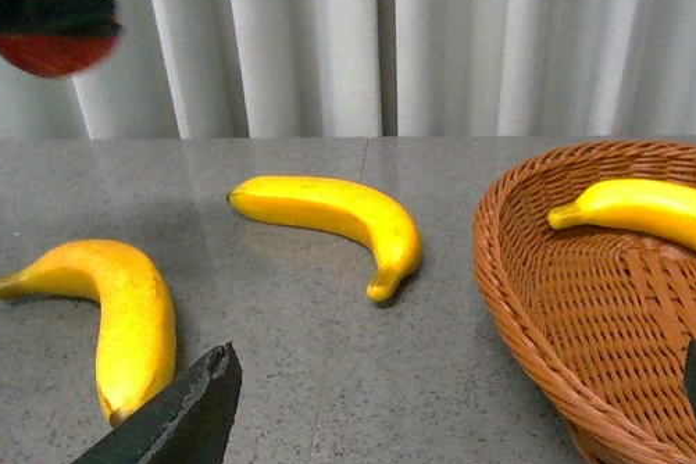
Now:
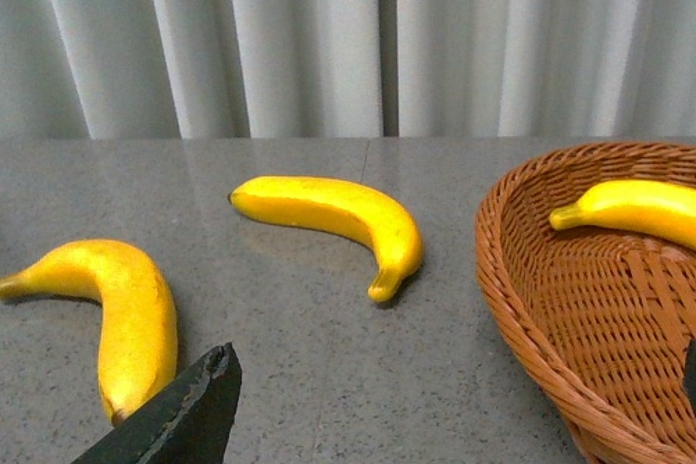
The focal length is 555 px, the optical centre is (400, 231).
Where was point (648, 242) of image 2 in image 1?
[646, 241]
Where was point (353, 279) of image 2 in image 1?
[352, 279]
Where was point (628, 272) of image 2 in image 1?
[627, 272]
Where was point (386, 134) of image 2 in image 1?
[385, 133]
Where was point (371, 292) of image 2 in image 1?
[370, 291]
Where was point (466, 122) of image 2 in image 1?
[465, 122]
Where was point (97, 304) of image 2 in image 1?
[96, 305]
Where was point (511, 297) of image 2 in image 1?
[509, 297]
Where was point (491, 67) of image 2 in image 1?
[489, 66]
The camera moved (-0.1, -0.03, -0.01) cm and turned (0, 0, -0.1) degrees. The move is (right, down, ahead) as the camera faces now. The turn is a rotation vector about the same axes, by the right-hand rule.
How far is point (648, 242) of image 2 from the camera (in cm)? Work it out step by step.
In image 1: (646, 241)
Lens distortion: small
With the camera's turn undone = (646, 241) rotated by (0, 0, 0.1) degrees = (646, 241)
Shift in x = 646 − 648 = -2 px, too small to triangulate
Depth by eye ≈ 41.0 cm
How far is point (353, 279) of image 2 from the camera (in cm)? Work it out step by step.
In image 1: (352, 279)
Lens distortion: small
With the camera's turn undone = (352, 279) rotated by (0, 0, 0.1) degrees = (352, 279)
Shift in x = 352 − 353 = -1 px, too small to triangulate
Depth by eye ≈ 39.6 cm
